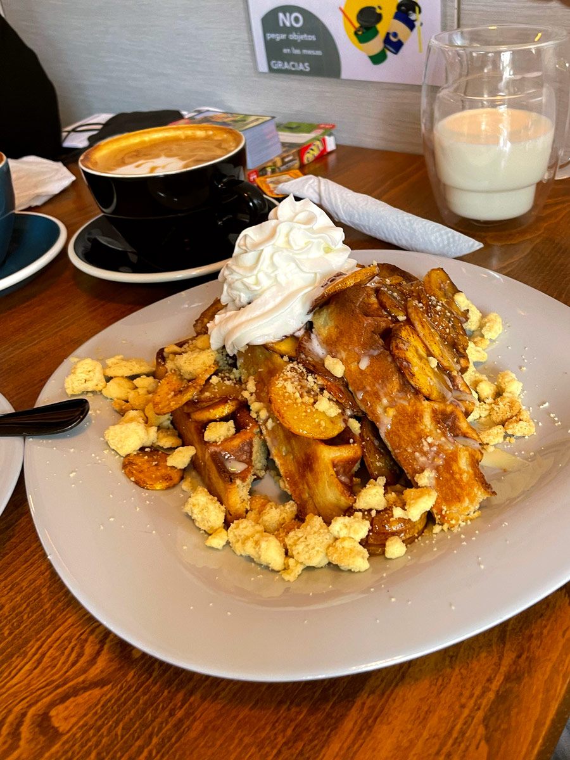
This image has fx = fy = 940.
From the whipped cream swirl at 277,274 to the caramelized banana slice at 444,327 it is 8.5 cm.
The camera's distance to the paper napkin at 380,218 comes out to 57.7 cm.
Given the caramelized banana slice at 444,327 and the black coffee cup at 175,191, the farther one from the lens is the black coffee cup.
